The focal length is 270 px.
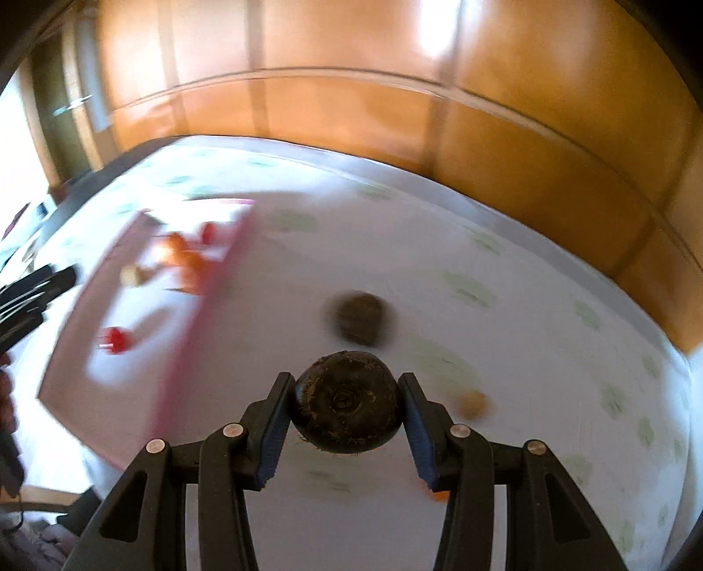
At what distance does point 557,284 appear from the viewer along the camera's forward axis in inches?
10.73

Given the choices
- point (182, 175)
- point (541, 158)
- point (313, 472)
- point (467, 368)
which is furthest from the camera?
point (182, 175)

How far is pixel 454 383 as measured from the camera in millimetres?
203

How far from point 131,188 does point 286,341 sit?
515 mm

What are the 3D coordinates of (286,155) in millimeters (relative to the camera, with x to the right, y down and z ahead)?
(-104, -266, 414)

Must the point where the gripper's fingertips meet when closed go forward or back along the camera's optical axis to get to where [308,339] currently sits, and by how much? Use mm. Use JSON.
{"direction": "forward", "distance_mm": 89}

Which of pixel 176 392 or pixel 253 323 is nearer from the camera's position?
pixel 176 392

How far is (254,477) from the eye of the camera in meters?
0.062

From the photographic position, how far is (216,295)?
236 mm

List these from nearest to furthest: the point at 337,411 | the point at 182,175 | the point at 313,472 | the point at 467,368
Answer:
the point at 337,411, the point at 313,472, the point at 467,368, the point at 182,175

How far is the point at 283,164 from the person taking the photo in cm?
38.9

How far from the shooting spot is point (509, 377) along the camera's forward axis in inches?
8.09

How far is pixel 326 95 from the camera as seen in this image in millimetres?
360

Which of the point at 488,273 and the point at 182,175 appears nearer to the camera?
the point at 488,273

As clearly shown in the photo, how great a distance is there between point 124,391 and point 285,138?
0.522 m

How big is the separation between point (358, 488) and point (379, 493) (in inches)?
0.61

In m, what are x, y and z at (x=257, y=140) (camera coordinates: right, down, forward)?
(-0.184, -0.348, 0.466)

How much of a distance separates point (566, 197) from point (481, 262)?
7.88 inches

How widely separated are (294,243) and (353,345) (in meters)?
0.132

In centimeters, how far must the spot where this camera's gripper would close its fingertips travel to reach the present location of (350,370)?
2.8

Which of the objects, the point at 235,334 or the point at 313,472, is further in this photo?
the point at 235,334

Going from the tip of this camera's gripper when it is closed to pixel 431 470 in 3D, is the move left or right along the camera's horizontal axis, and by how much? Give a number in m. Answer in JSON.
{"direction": "right", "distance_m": 0.024}

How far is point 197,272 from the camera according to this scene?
0.685 ft

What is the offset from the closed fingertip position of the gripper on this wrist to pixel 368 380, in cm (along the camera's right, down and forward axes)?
(0.8, -0.8, -2.7)

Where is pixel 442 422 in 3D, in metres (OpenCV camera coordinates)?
(0.033, 0.039, 0.082)

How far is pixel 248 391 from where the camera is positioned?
18.8 cm

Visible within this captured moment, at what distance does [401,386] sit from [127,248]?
0.375 meters
